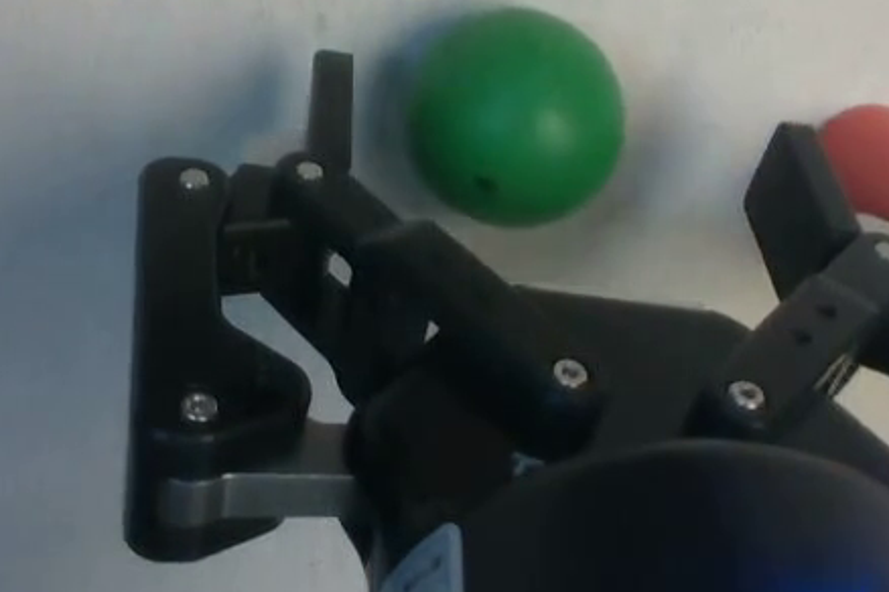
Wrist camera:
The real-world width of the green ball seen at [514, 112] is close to 42 mm.
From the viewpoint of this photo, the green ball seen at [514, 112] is 228 mm away.
